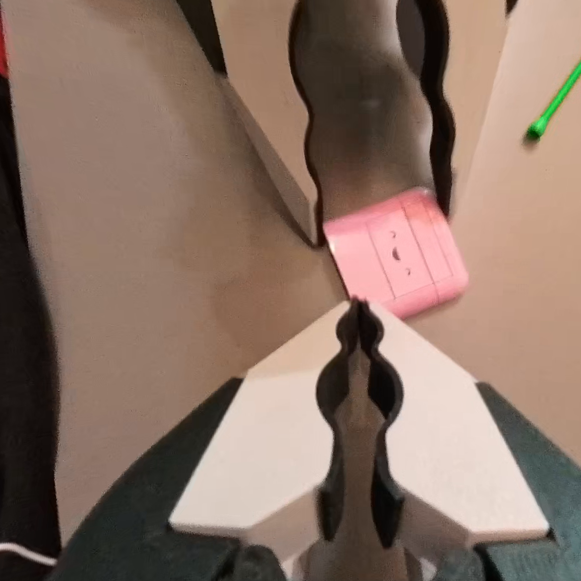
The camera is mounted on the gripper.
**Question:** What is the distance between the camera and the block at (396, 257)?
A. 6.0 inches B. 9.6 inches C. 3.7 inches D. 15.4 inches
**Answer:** A. 6.0 inches

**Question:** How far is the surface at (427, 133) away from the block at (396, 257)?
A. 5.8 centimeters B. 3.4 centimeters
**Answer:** A. 5.8 centimeters

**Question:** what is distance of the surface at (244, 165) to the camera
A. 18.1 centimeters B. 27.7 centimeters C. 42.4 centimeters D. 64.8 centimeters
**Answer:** A. 18.1 centimeters

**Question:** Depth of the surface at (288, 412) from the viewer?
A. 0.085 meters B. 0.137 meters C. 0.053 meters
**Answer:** A. 0.085 meters

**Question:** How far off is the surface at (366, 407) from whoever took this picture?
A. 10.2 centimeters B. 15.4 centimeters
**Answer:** B. 15.4 centimeters

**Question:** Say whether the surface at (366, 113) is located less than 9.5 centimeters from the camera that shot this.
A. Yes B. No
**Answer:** B. No

